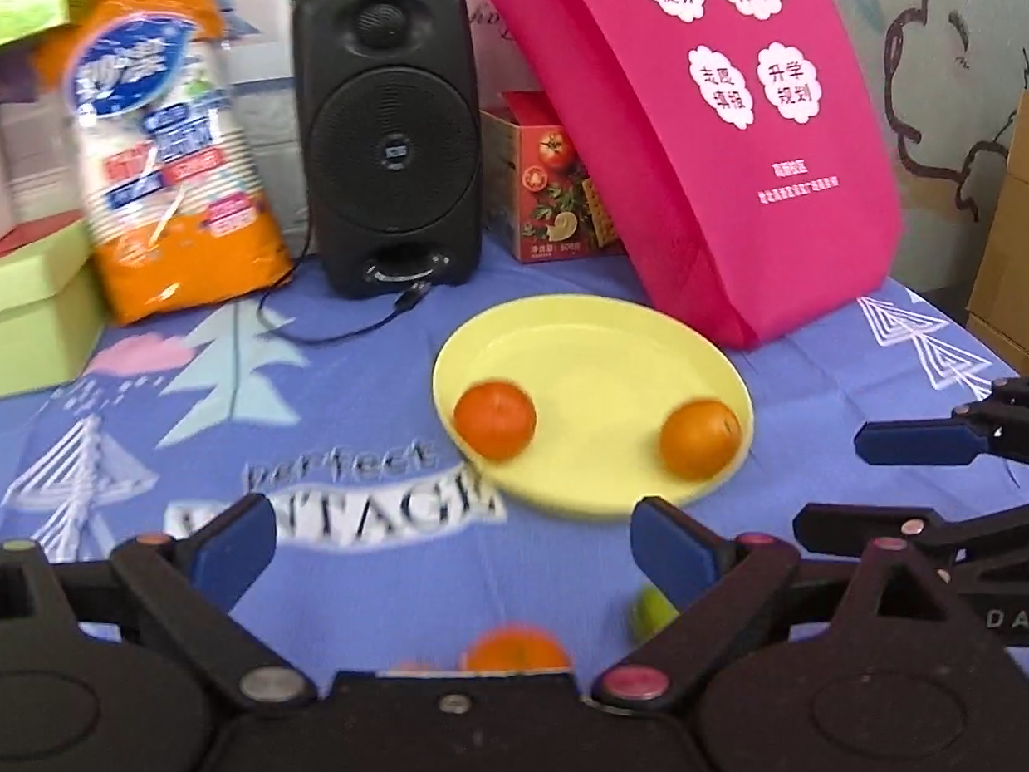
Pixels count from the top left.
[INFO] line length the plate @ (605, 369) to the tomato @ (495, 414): 109 mm.
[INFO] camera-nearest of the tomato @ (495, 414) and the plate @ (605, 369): The tomato.
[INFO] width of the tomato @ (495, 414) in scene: 41 mm.
